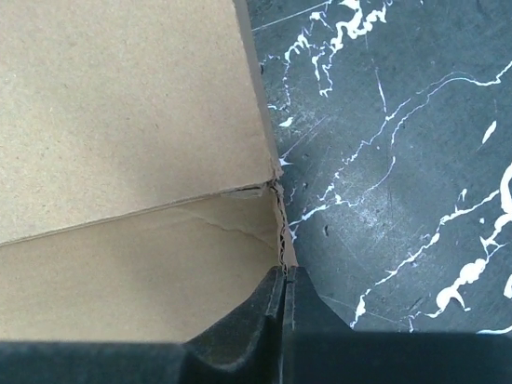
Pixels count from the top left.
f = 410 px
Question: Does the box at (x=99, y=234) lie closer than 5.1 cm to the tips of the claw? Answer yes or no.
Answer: no

